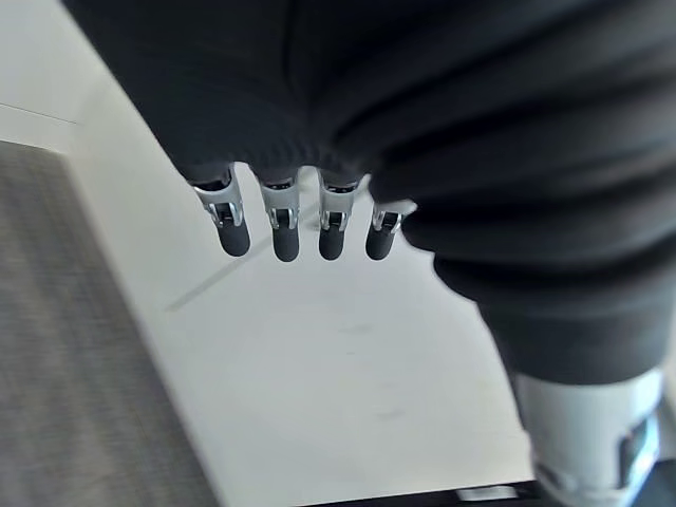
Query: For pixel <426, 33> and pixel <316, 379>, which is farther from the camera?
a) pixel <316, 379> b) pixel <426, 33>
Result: a
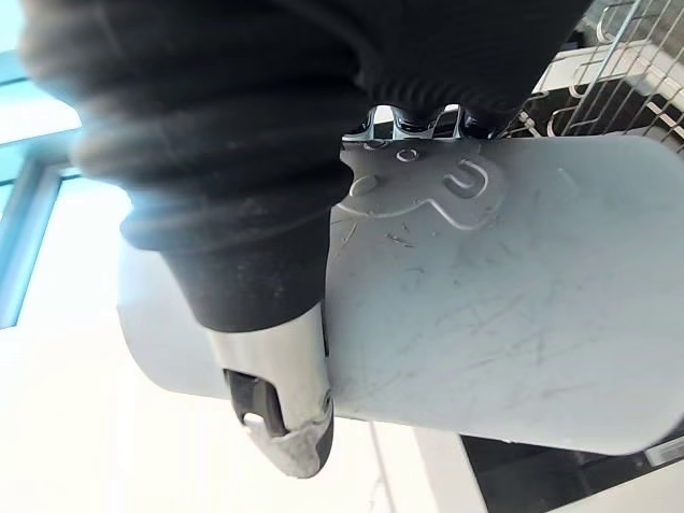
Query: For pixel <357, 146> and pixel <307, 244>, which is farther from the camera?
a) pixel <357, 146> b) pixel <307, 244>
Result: a
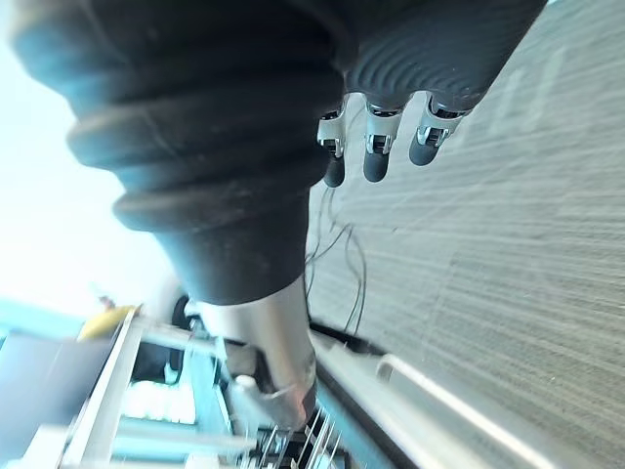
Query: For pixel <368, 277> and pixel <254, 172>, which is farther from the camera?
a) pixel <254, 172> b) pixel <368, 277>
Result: b
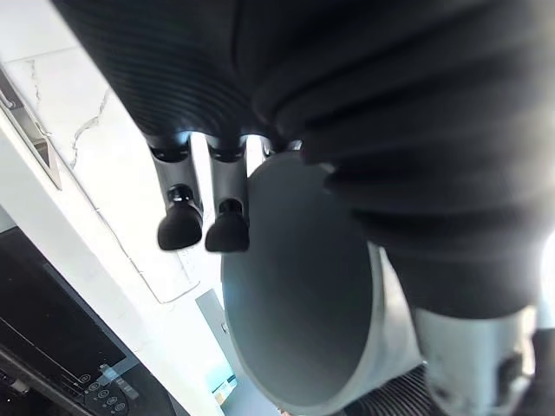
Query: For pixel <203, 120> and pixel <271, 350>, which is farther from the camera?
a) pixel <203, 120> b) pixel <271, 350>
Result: b
